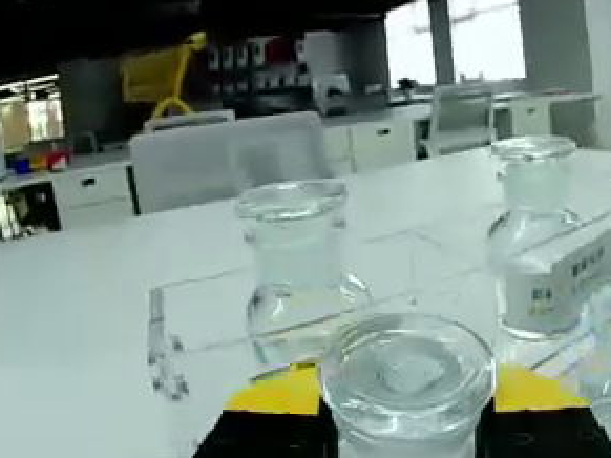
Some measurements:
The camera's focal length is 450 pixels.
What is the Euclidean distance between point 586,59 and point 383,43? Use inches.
105.6 inches
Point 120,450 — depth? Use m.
0.241 meters.
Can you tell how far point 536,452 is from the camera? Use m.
0.063 meters from the camera.
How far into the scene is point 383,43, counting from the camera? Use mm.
It's roughly 5220 millimeters from the lens.
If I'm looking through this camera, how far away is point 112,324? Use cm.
41.5 centimeters.
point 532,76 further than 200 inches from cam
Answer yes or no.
no
